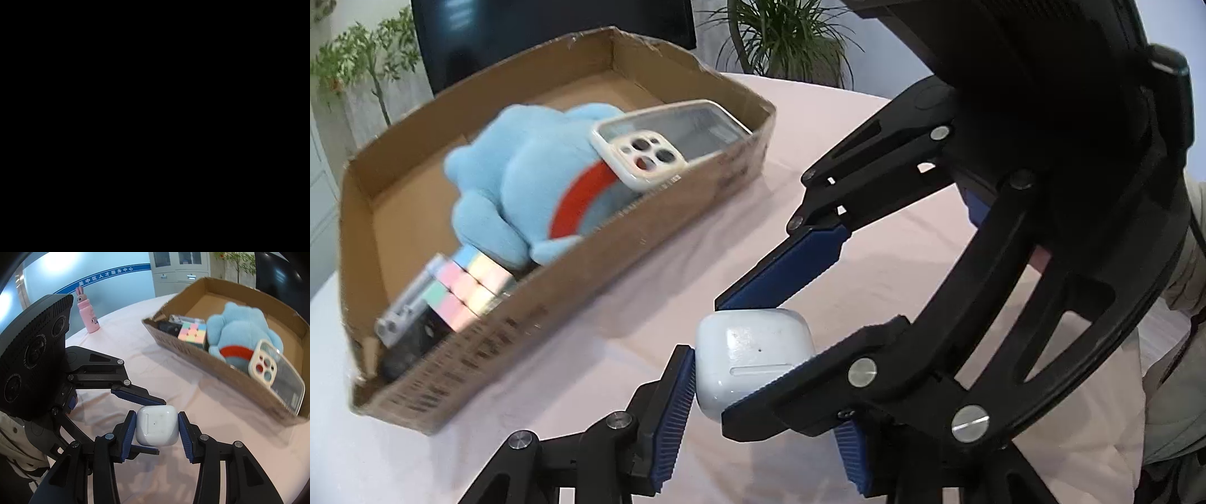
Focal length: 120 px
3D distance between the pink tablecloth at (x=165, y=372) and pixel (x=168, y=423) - 0.16 meters
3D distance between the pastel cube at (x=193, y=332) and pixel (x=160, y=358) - 0.10 meters
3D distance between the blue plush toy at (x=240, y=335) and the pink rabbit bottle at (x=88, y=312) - 0.57 meters
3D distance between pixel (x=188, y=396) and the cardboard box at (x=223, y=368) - 0.08 meters
